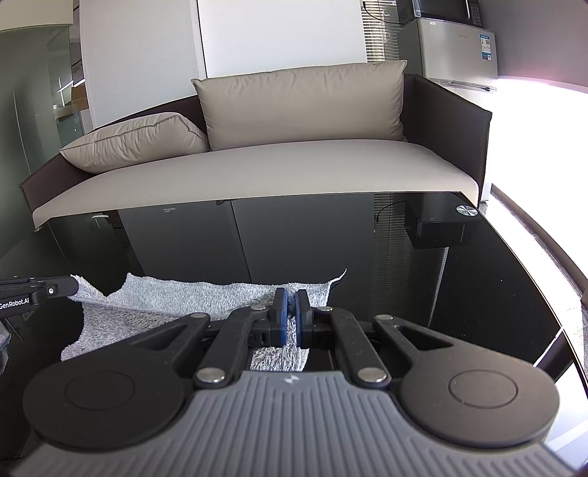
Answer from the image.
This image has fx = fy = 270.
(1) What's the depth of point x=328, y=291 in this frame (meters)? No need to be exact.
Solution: 0.28 m, roughly.
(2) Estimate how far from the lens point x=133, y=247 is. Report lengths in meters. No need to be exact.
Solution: I'd say 0.43 m.
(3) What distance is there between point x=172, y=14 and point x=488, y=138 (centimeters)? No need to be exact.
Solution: It comes to 177 cm.
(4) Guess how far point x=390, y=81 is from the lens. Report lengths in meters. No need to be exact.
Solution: 0.99 m from the camera.
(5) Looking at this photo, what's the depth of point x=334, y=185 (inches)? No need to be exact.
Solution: Somewhere near 25 in.
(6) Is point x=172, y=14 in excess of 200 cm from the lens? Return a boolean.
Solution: false
